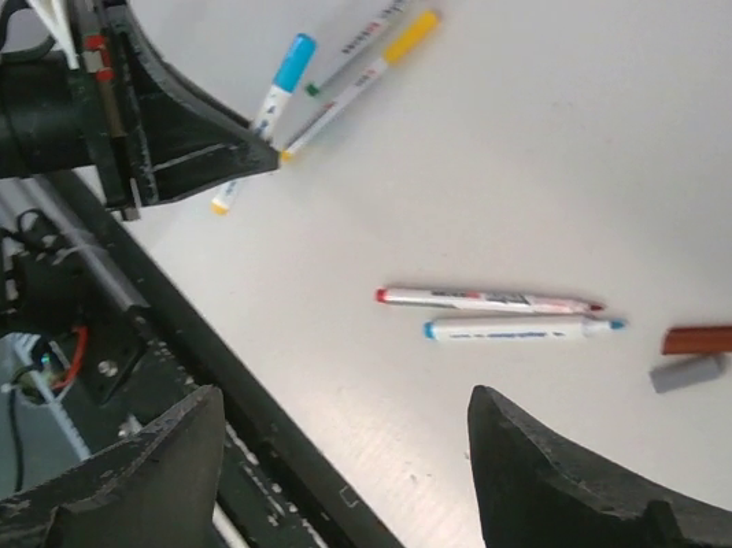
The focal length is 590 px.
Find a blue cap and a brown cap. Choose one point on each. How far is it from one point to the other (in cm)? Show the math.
Blue cap: at (302, 51), depth ≈ 32.1 cm
Brown cap: at (688, 339), depth ≈ 29.5 cm
Difference in the image plane ≈ 25.1 cm
Depth difference = 32.1 - 29.5 = 2.6 cm
Total distance = sqrt(difference in the image plane^2 + depth difference^2) = sqrt(25.1^2 + 2.6^2) = 25.2 cm
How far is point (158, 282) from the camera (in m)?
0.489
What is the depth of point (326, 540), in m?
0.386
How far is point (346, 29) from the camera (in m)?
0.426
